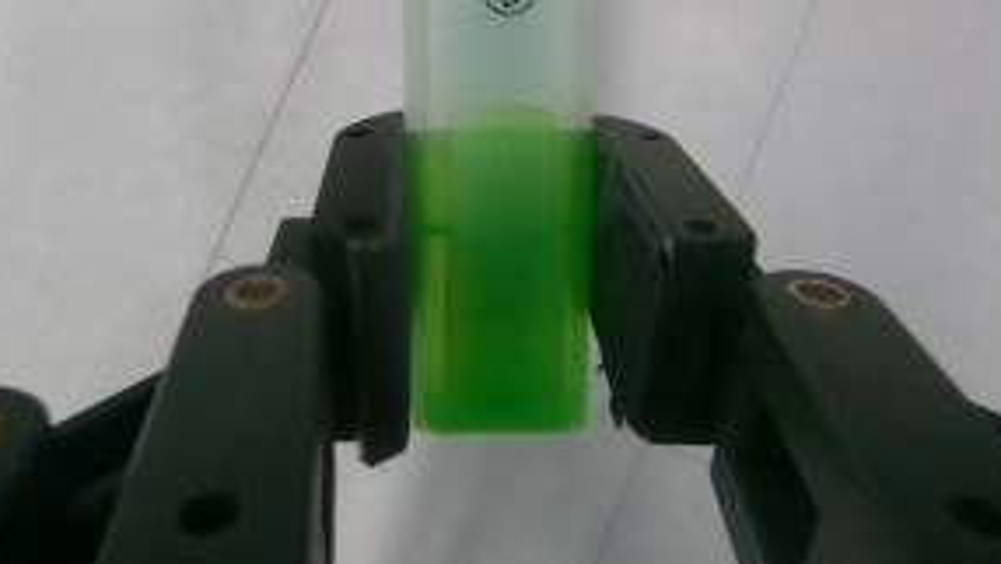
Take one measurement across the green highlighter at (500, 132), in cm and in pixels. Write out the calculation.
Physical span ≈ 2.2 cm
Opposite edges: (408, 131), (590, 134)
Span in pixels = √((590 − 408)² + (134 − 131)²) = 182 px
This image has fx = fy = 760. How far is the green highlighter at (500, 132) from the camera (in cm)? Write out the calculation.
Depth = focal length × physical span / span in pixels = 760 × 2.2 / 182 = 9.2 cm
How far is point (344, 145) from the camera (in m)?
0.10
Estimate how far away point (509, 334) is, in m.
0.09
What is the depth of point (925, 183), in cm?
14.9
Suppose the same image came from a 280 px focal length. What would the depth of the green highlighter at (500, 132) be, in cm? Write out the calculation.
Depth = focal length × physical span / span in pixels = 280 × 2.2 / 182 = 3.4 cm
